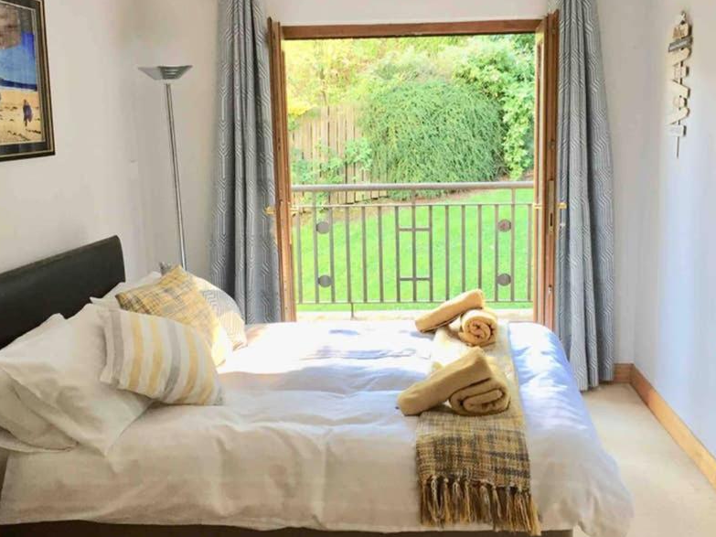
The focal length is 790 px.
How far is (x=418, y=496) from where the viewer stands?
2.30 meters

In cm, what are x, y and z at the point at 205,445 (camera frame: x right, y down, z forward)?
(-46, 54, 243)

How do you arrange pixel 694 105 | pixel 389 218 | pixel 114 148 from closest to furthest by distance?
pixel 694 105 → pixel 114 148 → pixel 389 218

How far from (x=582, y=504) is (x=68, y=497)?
4.95 ft

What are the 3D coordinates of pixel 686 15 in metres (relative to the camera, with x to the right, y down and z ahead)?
(1.52, -1.18, 3.60)

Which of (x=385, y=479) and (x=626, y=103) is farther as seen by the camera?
(x=626, y=103)

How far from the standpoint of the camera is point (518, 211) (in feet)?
19.3

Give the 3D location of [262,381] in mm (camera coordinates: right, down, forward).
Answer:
(-362, 433, 3061)

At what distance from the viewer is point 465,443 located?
232cm

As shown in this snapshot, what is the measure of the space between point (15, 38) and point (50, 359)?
4.60 ft

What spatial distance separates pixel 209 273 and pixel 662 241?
8.25 ft

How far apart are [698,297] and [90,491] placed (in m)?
2.63

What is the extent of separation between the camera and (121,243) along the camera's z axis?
4.17 meters

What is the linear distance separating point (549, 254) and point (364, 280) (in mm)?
1779

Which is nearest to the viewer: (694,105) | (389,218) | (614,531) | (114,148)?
(614,531)

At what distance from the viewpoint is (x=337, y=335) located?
3.62 metres

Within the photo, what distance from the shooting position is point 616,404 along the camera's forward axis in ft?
14.1

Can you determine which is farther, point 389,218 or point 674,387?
point 389,218

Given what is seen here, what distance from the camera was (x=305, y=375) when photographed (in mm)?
3081

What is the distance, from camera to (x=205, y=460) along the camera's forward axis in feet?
7.90

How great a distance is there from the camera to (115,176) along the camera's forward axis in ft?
13.8

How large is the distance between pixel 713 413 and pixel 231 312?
2149 mm
